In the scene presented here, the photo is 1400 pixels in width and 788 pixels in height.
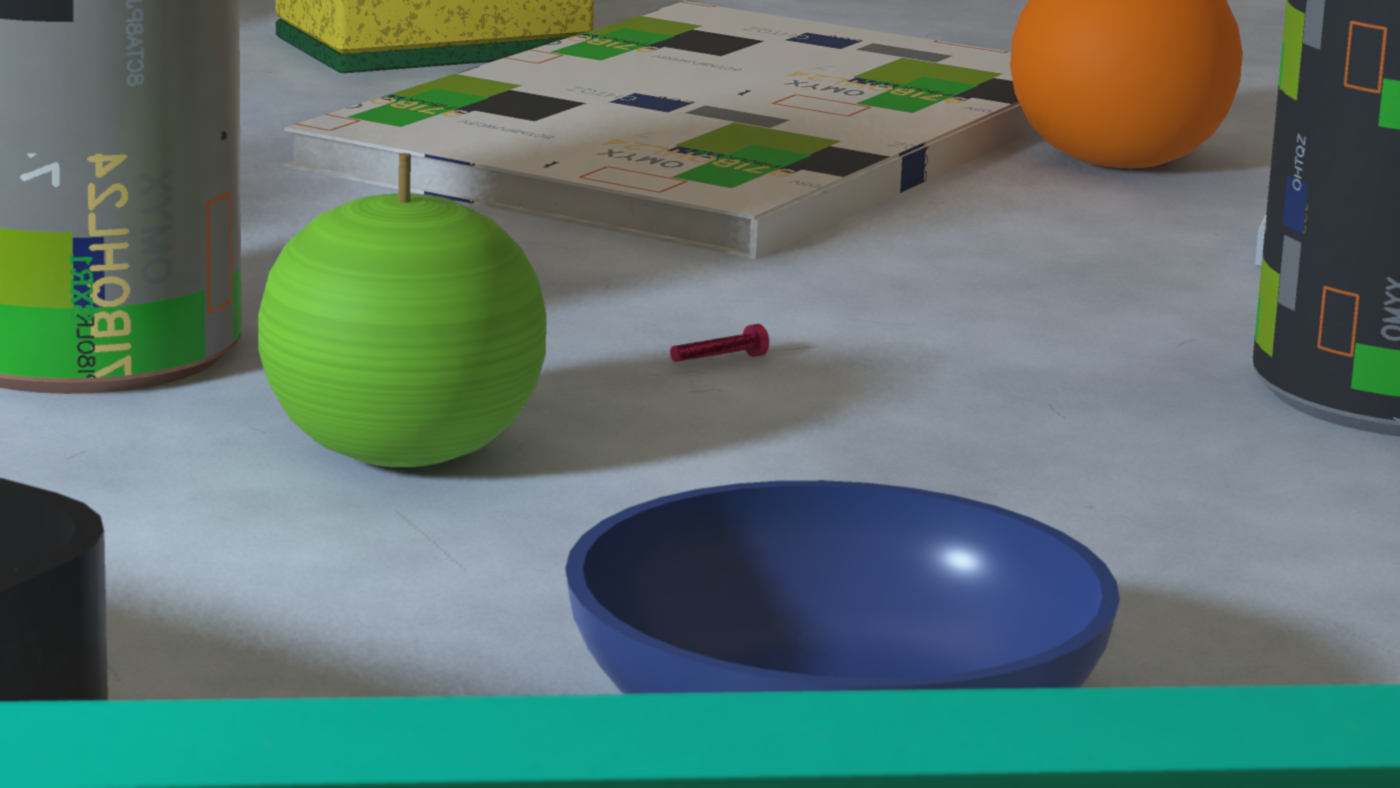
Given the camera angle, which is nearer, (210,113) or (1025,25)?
(210,113)

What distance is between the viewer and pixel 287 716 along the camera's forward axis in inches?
12.95

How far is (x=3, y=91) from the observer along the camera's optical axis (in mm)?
720

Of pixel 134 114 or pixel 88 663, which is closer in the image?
pixel 88 663

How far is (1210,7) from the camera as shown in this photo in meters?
0.947

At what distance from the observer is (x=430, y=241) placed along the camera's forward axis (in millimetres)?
684

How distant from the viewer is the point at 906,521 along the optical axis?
0.621 meters

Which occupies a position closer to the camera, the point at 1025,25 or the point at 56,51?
the point at 56,51

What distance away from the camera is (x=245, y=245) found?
0.862 meters

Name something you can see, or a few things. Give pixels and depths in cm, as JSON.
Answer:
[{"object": "book", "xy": [685, 126], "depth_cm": 95.3}, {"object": "bolt", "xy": [724, 345], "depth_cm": 78.2}]

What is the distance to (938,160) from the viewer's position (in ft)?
3.130

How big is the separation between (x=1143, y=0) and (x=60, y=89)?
1.133 ft

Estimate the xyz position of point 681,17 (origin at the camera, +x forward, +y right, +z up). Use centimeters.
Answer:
(109.2, -0.6, 12.3)

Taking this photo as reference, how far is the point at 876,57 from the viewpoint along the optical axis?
1047 mm

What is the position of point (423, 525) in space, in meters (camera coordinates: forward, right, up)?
(0.675, -0.056, -0.027)

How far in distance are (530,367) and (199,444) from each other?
77 millimetres

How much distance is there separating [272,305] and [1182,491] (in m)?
0.196

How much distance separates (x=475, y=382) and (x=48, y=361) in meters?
0.112
